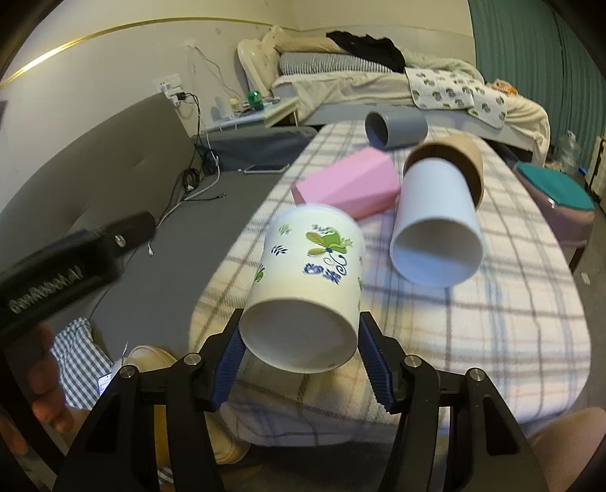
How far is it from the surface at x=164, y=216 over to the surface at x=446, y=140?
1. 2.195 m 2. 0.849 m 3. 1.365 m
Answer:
2
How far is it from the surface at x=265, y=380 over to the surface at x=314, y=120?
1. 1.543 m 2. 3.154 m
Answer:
1
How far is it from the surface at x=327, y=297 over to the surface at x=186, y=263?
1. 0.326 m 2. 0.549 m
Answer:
2
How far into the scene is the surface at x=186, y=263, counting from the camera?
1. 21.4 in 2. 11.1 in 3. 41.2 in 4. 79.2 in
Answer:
1
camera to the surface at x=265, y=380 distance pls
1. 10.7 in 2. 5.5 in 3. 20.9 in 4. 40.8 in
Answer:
2
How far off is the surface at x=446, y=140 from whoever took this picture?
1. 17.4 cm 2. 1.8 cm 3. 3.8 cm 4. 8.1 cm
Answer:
1
